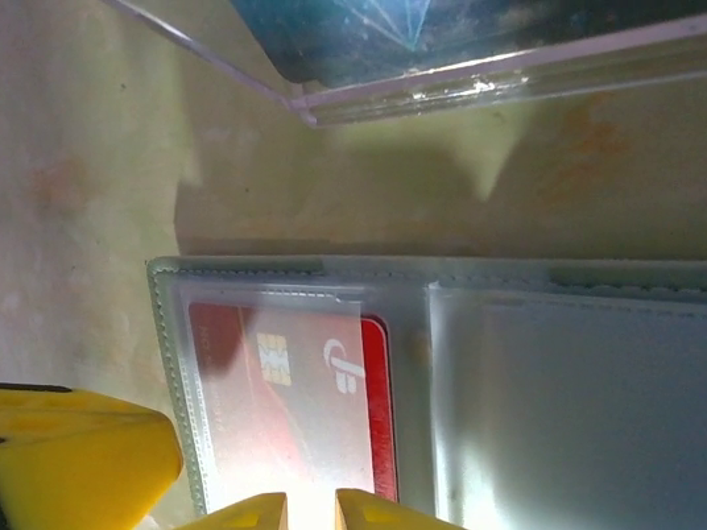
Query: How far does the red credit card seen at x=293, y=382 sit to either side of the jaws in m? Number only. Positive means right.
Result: -0.004
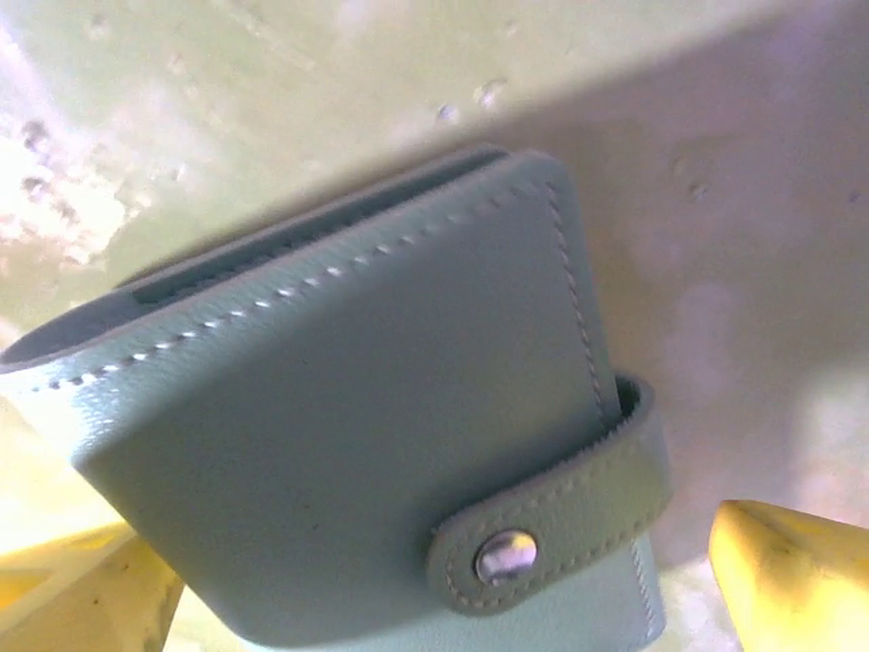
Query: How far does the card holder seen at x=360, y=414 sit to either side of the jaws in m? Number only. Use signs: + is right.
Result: -0.011
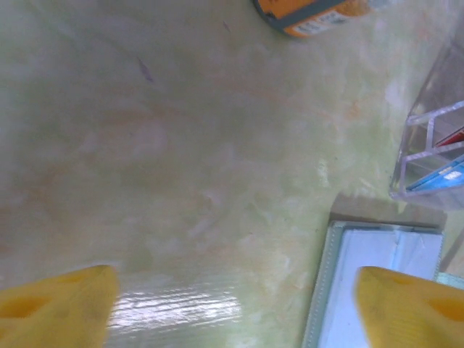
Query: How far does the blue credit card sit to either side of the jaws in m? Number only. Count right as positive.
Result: +0.151
